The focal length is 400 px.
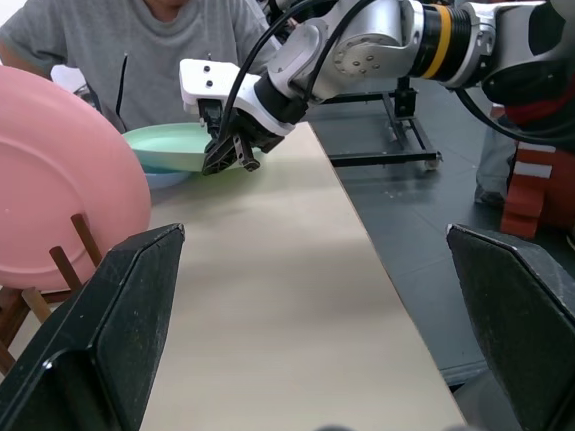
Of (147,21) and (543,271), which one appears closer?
(543,271)

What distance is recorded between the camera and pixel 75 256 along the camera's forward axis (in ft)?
0.984

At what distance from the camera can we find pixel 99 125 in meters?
0.267

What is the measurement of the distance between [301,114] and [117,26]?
2.250ft

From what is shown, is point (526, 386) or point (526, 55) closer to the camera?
point (526, 386)

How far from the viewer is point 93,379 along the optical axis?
0.060 m

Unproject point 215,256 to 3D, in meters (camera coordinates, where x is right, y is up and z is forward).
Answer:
(-0.067, -0.039, 0.369)

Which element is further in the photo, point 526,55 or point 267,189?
point 267,189

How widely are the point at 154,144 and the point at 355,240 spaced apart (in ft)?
1.085

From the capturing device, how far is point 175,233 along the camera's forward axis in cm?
9.6

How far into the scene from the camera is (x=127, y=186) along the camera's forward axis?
285 mm

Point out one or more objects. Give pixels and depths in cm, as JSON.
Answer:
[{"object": "person", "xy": [143, 38], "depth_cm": 87.4}]

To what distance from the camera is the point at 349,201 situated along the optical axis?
0.417 metres

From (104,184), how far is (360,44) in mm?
223

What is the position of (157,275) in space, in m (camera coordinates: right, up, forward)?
(-0.027, -0.013, 0.082)

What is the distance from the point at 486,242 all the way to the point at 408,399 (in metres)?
0.183

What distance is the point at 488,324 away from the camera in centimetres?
8.2

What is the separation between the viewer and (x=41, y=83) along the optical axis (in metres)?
0.246
